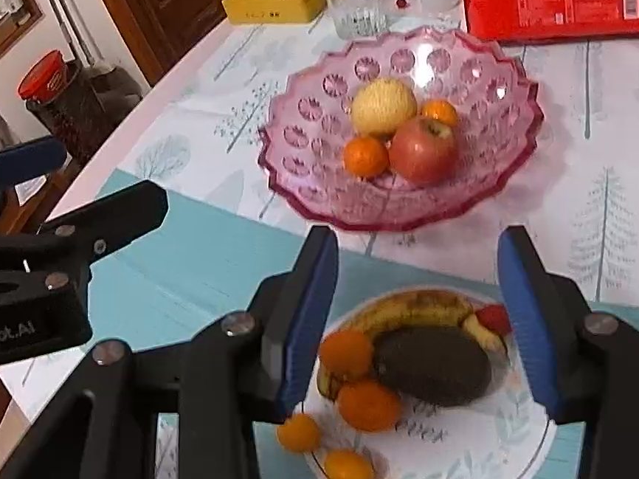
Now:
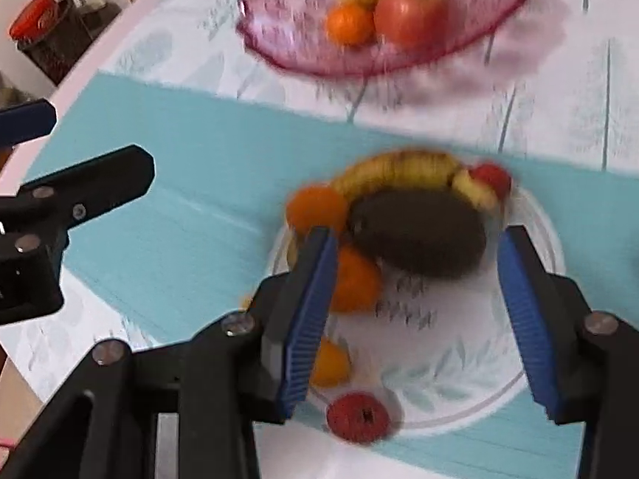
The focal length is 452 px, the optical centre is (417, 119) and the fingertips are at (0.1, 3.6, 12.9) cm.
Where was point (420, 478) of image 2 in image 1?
out of view
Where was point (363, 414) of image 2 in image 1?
out of view
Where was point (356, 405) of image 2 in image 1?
out of view
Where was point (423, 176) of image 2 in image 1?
[438, 317]
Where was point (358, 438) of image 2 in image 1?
out of view
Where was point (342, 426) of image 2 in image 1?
out of view
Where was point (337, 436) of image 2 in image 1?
out of view
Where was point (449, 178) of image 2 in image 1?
[460, 321]
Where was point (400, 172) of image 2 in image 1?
[416, 313]
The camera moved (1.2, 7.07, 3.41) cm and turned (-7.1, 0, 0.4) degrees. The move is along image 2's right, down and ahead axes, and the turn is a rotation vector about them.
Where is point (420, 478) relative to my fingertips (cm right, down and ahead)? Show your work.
In image 1: out of view, so can't triangulate
Depth: about 20.1 cm
Right of the camera: about 0.2 cm
Down from the camera: about 20.9 cm
From the fingertips = (right, down, depth) - fingertips = (0.2, 20.9, 20.1) - (0.1, 3.6, 12.9) = (0.1, 17.3, 7.2) cm
Is that point where the fingertips would close? no
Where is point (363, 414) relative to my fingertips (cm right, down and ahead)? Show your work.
In image 1: out of view, so can't triangulate
Depth: about 21.1 cm
Right of the camera: about -3.0 cm
Down from the camera: about 16.4 cm
From the fingertips = (right, down, depth) - fingertips = (-3.0, 16.4, 21.1) - (0.1, 3.6, 12.9) = (-3.1, 12.8, 8.2) cm
Is that point where the fingertips would close? no
